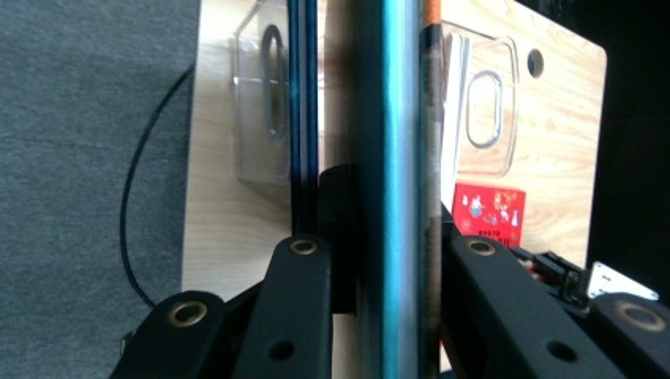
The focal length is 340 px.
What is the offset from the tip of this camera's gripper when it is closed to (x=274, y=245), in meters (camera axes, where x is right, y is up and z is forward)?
(-0.076, -0.056, 0.266)

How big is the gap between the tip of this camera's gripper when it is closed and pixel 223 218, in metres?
0.27

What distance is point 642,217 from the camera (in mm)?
1123

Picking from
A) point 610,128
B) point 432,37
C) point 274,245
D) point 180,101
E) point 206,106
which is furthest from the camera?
point 610,128

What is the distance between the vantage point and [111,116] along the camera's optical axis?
33.26 inches

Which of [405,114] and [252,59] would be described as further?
[252,59]

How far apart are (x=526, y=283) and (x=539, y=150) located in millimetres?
656

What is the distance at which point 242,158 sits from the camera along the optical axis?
1.163ft

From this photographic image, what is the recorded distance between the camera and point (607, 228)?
47.38 inches

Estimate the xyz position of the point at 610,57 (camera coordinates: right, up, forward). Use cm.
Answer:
(107.0, 50.7, 131.0)

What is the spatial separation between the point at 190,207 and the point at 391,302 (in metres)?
0.31

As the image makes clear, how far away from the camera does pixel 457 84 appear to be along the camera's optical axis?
1.059 feet

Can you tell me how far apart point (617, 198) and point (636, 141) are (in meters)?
0.21

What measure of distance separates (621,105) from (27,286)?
1905 mm

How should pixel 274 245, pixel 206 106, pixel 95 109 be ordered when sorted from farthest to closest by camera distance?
pixel 95 109, pixel 274 245, pixel 206 106

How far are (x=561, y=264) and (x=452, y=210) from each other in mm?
213

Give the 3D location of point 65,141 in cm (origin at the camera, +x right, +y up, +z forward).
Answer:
(-63.5, 11.2, 80.3)

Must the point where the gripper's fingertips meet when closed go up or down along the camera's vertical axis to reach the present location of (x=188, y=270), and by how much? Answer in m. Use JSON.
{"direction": "down", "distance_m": 0.074}

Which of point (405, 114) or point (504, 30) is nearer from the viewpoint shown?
point (405, 114)

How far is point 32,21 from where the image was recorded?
76.3cm

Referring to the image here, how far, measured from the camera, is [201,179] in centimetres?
33.6

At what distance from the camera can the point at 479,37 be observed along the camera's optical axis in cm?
34.3

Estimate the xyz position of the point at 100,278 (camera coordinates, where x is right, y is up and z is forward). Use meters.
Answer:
(-0.588, -0.227, 0.856)

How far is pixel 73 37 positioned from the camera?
0.80 meters

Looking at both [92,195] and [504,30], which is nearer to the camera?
[504,30]

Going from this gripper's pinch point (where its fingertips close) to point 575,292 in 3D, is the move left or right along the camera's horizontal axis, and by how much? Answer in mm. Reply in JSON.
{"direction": "right", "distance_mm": 347}

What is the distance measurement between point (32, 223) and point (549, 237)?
111.9 centimetres
